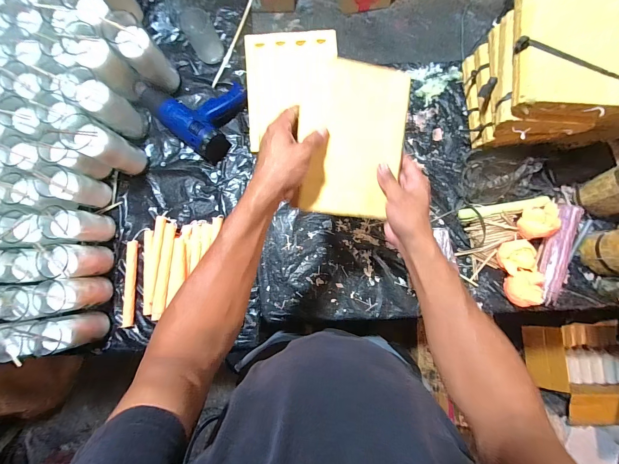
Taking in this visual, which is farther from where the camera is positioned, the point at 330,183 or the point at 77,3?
the point at 77,3

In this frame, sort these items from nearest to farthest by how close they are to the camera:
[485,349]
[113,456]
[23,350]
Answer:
1. [113,456]
2. [485,349]
3. [23,350]

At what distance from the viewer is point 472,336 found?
1.174 ft

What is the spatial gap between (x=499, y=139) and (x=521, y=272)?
0.28m

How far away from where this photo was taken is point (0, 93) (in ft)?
2.01

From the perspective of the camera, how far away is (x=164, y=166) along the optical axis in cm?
69.1

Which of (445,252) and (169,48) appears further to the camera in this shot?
(169,48)

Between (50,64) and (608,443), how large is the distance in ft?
7.15

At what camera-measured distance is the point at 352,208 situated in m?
0.42

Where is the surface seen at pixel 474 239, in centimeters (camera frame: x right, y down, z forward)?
(36.5, 1.6, 63.4)

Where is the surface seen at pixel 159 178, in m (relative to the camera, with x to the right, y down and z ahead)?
(-0.360, -0.129, 0.689)

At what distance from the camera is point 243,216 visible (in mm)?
344

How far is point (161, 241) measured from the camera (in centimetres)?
63.7

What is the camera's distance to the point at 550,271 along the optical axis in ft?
1.96

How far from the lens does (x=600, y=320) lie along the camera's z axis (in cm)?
104.0

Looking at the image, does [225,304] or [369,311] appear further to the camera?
[369,311]

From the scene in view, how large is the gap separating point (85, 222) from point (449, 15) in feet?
5.88

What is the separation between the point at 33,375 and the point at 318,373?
138.4 centimetres

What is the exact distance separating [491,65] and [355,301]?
22.18 inches

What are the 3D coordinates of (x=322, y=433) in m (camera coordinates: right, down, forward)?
(0.011, 0.164, 0.234)

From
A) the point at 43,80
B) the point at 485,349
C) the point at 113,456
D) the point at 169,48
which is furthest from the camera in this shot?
the point at 169,48

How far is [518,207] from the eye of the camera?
0.62 meters

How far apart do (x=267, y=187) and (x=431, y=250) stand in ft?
0.75
